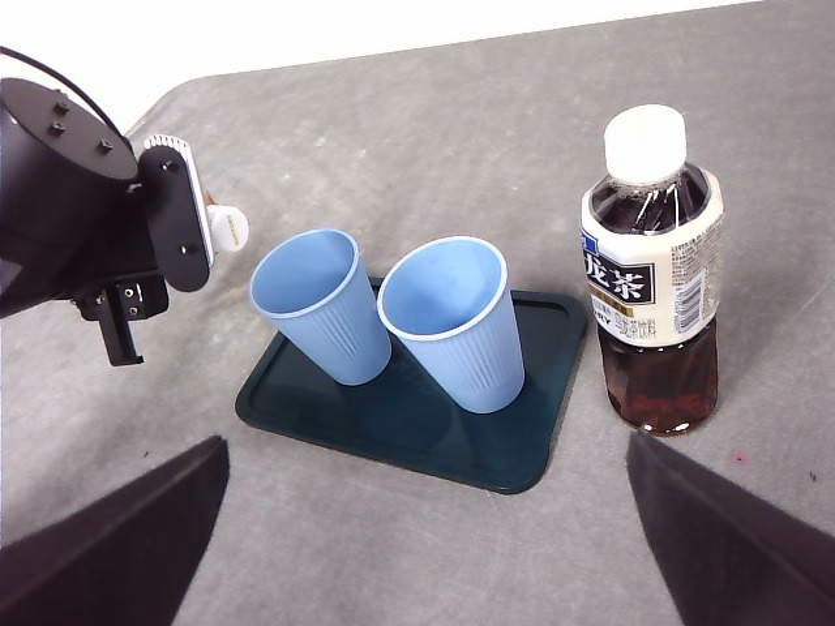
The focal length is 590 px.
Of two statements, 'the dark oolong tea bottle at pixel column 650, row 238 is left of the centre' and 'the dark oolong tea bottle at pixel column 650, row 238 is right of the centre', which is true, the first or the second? the second
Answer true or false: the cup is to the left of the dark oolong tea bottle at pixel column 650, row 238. true
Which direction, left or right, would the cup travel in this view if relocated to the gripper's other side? right
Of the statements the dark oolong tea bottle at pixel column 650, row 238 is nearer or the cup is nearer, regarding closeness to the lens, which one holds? the dark oolong tea bottle is nearer
